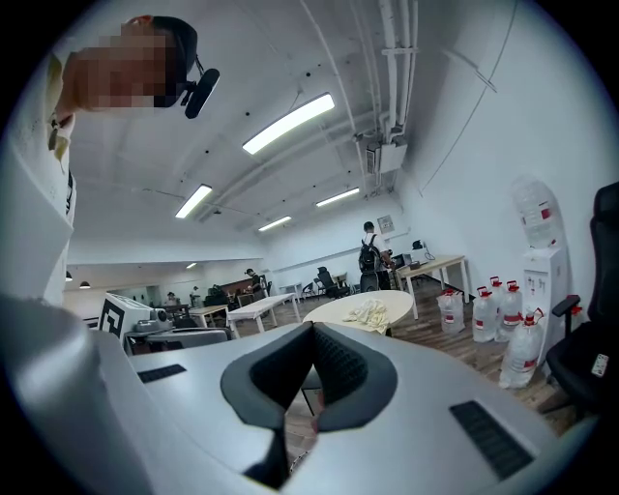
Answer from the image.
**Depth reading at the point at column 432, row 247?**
3.07 m.

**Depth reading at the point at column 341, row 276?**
5.48 m.

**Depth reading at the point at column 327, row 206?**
5.65 m.

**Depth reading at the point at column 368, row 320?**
0.91 m.

